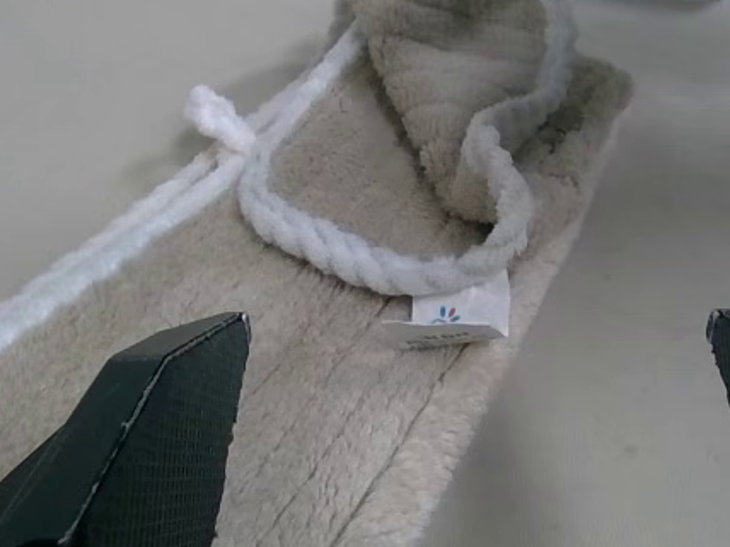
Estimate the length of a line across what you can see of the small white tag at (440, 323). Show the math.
Real span: about 3.0 cm
Endpoints: (390, 338), (509, 303)
Span in the image = sqrt((509 - 390)^2 + (338 - 303)^2) = 124 px
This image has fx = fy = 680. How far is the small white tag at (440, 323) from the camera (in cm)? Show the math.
Distance from the camera = focal length * real span / span in the image = 680 * 3.0 / 124 = 16.5 cm
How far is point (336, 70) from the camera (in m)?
0.225
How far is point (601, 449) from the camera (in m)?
0.144
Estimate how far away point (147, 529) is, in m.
0.067
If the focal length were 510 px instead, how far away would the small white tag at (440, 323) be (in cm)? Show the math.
Distance from the camera = focal length * real span / span in the image = 510 * 3.0 / 124 = 12.3 cm
